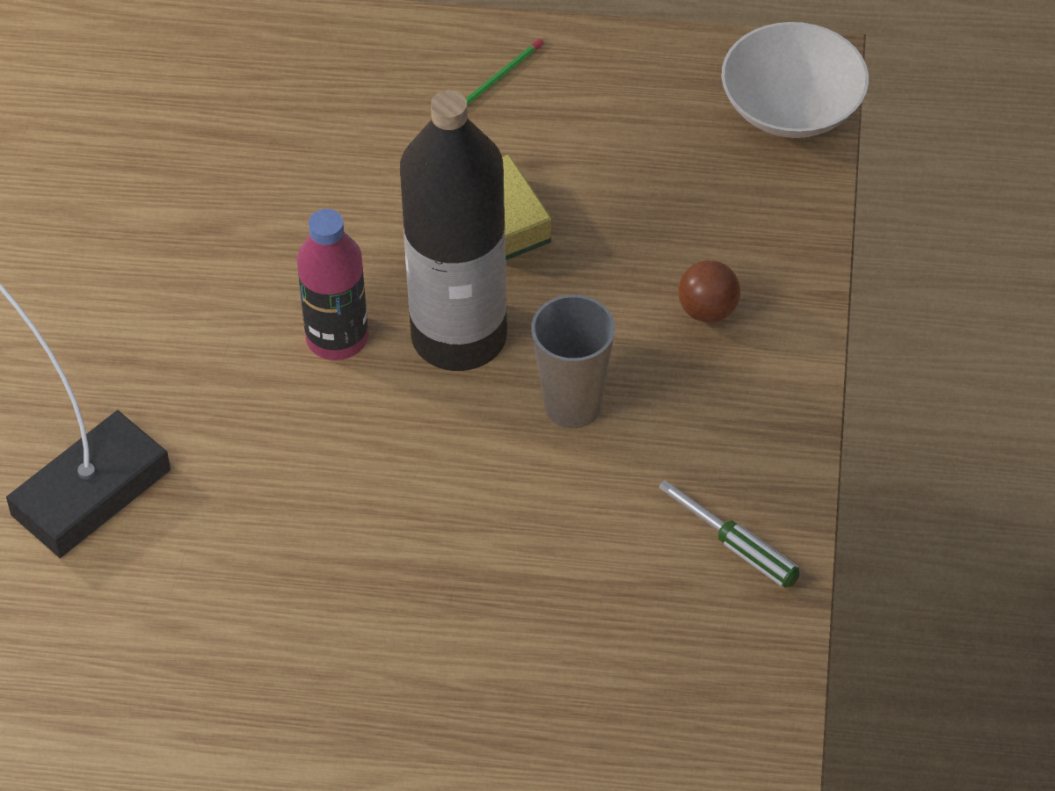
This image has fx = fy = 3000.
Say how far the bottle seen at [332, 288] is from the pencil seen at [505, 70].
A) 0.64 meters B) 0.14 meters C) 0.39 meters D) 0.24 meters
C
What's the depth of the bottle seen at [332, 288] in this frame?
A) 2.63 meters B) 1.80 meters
A
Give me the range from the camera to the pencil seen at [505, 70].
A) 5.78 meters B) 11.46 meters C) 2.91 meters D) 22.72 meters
C
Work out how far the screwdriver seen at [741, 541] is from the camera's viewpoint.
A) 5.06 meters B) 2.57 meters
B
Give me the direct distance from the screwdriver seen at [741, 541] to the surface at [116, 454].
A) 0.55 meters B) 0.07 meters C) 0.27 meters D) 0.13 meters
A
